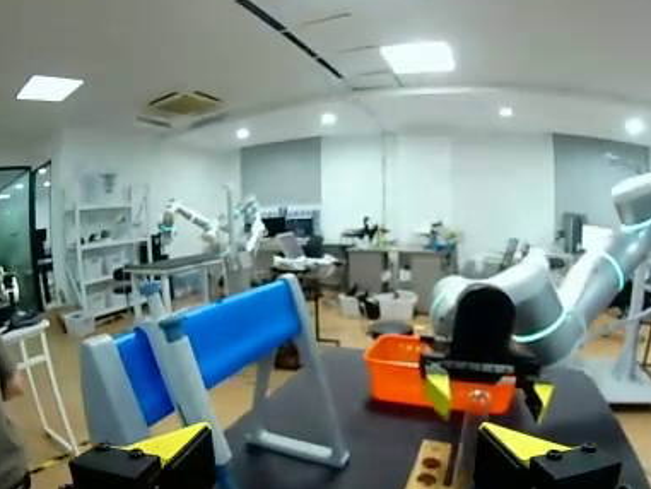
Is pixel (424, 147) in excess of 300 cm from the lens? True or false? True
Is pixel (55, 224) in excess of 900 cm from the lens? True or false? False
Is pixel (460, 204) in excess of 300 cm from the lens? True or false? True
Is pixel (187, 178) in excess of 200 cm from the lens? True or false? True
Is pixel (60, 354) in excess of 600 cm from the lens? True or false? False
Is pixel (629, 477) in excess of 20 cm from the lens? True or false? True
